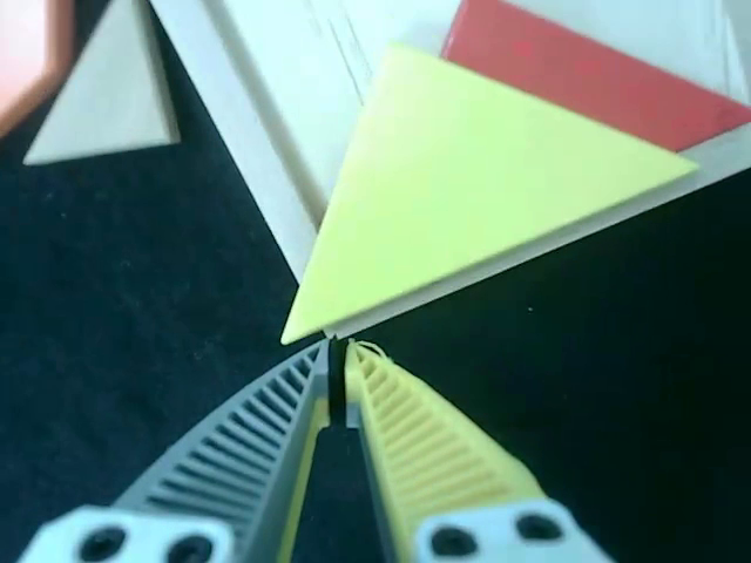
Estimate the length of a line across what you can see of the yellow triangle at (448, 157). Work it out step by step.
Actual size ≈ 4.7 cm
Endpoints: (402, 48), (491, 258)
Size in pixels = √((491 - 402)² + (258 - 48)²) = 228 px
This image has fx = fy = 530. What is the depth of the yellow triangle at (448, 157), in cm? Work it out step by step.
Distance from the camera = focal length · actual size / size in pixels = 530 · 4.7 / 228 = 10.9 cm
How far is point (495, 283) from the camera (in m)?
0.133
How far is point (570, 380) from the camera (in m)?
0.139
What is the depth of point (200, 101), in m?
0.124
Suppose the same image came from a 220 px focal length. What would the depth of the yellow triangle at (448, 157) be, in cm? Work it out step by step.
Distance from the camera = focal length · actual size / size in pixels = 220 · 4.7 / 228 = 4.5 cm
